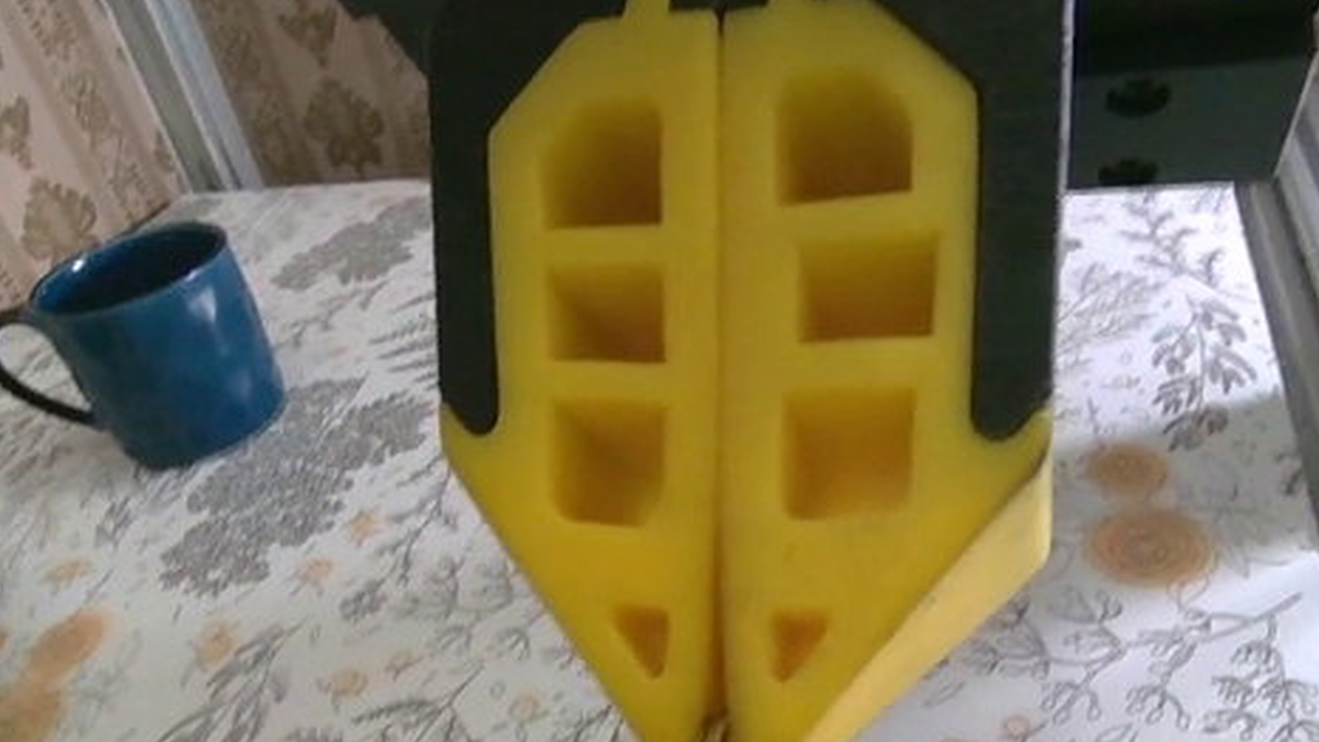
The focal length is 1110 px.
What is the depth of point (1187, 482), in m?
0.38
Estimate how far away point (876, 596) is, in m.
0.08
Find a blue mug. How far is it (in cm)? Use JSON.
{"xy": [151, 315], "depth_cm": 46.0}
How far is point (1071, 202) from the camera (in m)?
0.56
